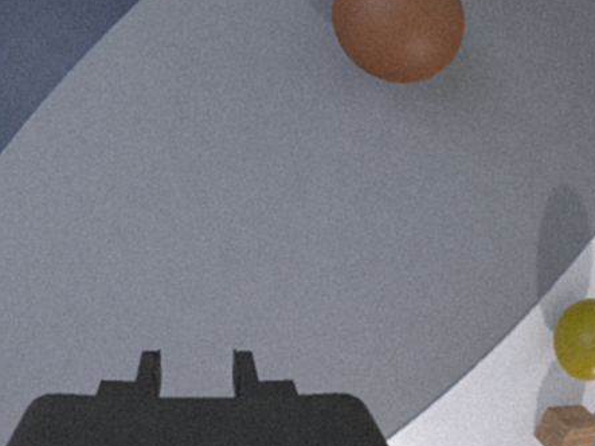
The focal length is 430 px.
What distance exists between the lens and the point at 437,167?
0.915 feet

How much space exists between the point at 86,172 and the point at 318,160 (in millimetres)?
141

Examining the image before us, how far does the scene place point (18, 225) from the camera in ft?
0.764

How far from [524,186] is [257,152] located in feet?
0.653

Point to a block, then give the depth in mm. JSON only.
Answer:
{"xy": [567, 430], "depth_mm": 322}

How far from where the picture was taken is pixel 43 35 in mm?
995

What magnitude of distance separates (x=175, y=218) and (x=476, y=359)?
0.257m

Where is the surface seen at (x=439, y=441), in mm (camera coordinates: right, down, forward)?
(133, 184, 335)

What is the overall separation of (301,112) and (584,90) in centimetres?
24.0

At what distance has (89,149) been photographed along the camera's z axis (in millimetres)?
234

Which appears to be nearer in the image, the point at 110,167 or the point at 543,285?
the point at 110,167

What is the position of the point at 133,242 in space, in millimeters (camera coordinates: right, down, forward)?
(-100, 11, 251)

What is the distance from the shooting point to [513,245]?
30.5 centimetres

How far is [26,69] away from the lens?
1004mm

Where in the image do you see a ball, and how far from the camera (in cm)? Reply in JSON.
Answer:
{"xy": [398, 18], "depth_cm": 18.6}

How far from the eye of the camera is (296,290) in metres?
0.278

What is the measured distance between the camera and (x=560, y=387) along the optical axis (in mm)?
354
